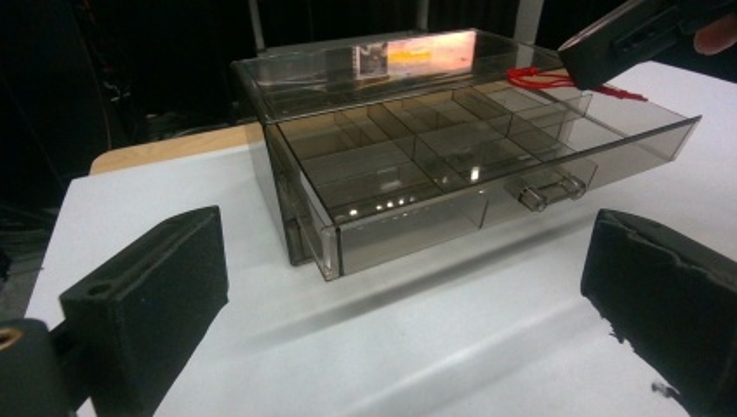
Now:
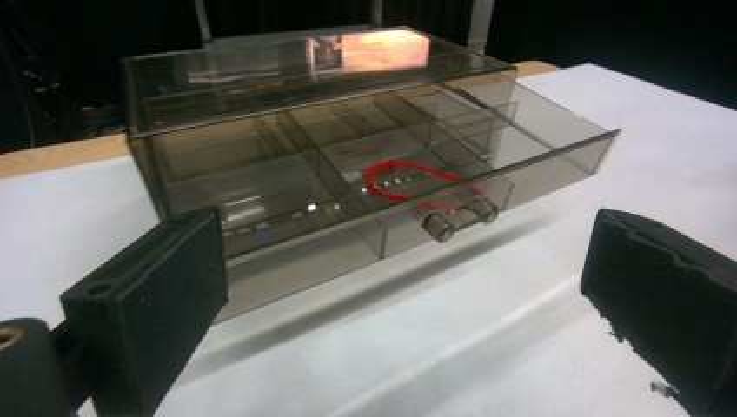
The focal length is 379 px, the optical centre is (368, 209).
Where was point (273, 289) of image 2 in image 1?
[393, 248]
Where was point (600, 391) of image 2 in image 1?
hidden
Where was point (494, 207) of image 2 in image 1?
[582, 184]
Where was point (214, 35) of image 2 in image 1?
[268, 45]
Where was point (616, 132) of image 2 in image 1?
[697, 119]
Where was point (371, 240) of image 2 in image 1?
[468, 213]
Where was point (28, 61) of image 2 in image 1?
[105, 74]
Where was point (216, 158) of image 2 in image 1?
[326, 144]
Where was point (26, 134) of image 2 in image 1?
[105, 139]
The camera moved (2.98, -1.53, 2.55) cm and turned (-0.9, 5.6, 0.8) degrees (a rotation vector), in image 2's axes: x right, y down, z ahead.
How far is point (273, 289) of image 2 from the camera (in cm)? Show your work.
In image 1: (393, 248)
Lens distortion: small
Corrected for the turn = (393, 248) rotated by (0.9, -5.6, -0.8) degrees = (356, 242)
Disparity in x = 356 − 273 = 83 px
Pixels from centre = 356 − 368 = -12 px
Depth = (focal length × move right − pixels from centre × move ahead) / disparity = (379 × 2.98 − (-12) × 2.55) / 83 = (1129.42 − (-30.6)) / 83 = 1160.02 / 83 = 14.0 cm
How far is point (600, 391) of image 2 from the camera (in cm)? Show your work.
In image 1: hidden, so can't triangulate
Depth ≈ 18.4 cm
